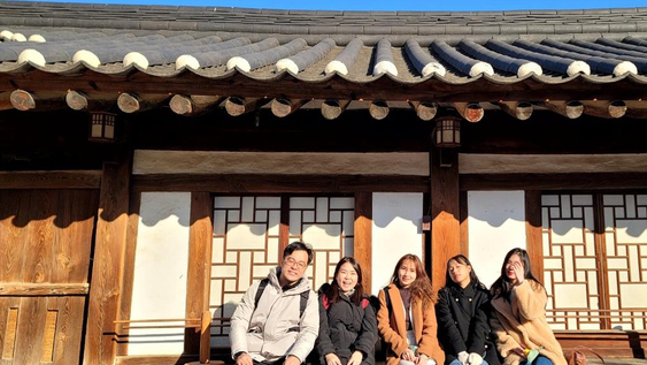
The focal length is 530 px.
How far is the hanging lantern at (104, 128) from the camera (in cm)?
503.5
